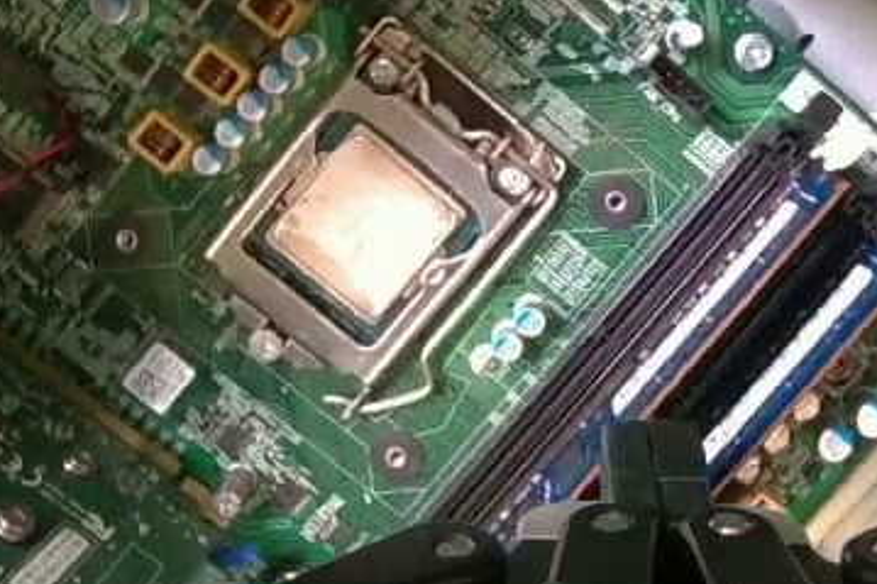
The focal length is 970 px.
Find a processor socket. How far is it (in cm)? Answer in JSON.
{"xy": [414, 186], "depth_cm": 20.2}
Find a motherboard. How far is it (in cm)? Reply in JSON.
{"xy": [294, 162], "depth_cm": 20.3}
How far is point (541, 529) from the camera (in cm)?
12.6
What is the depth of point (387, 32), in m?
0.20
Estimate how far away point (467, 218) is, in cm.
20.5
